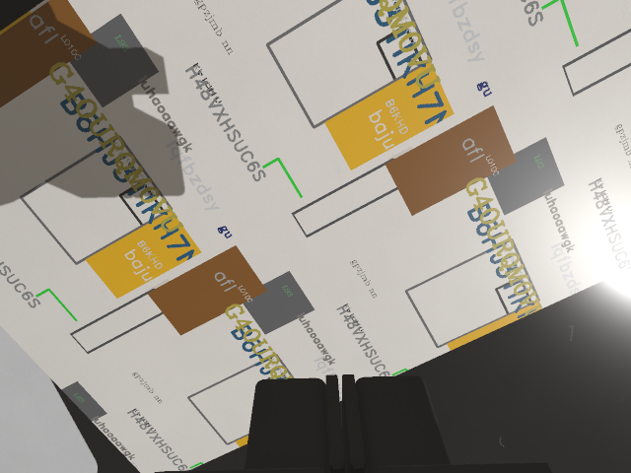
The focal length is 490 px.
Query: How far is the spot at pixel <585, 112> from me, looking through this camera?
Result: 14.7 cm.
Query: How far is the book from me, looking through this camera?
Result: 15.5 cm.
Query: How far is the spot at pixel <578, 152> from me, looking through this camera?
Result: 15.1 cm.
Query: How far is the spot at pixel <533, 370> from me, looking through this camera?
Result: 19.9 cm.
